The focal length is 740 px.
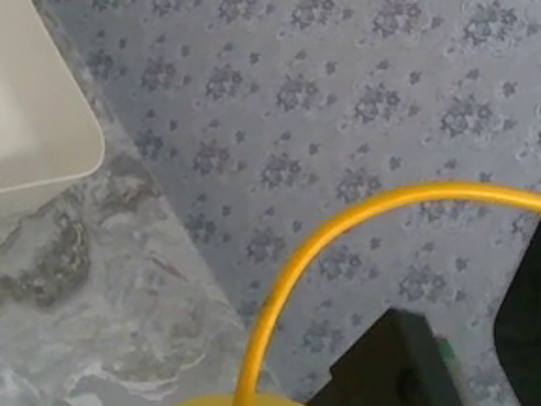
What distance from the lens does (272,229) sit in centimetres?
81.0

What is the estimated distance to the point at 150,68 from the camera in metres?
0.835

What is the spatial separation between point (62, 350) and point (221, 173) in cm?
30.8

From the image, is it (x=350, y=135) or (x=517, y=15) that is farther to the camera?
(x=350, y=135)

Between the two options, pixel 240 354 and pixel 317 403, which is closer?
pixel 317 403

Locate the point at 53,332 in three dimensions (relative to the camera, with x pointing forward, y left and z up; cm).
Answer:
(57.9, 17.3, -10.2)

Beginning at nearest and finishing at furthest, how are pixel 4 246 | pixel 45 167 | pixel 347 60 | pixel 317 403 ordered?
pixel 317 403
pixel 4 246
pixel 45 167
pixel 347 60

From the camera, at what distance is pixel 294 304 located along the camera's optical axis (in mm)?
814

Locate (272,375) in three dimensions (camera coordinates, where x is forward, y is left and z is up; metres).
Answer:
(0.786, -0.001, -0.180)

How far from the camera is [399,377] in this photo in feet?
0.475

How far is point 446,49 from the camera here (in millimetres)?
688

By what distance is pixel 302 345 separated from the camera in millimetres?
821

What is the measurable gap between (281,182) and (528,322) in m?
0.678

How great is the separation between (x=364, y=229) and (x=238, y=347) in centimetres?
17.4

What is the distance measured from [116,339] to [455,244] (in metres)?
0.333

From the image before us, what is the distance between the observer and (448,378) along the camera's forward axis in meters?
0.145

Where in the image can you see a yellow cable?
(440, 193)

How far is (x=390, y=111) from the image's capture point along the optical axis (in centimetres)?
72.4
